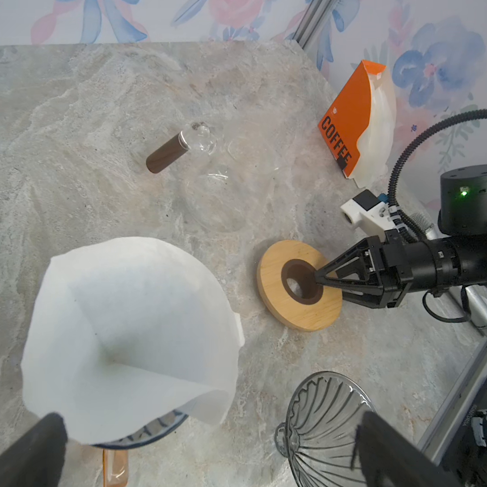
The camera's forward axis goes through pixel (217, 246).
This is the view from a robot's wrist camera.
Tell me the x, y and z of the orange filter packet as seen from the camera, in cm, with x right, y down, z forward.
(25.0, -22.0, 52.8)

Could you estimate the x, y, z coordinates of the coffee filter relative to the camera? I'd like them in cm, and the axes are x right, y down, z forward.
(-5.8, 5.2, 21.0)

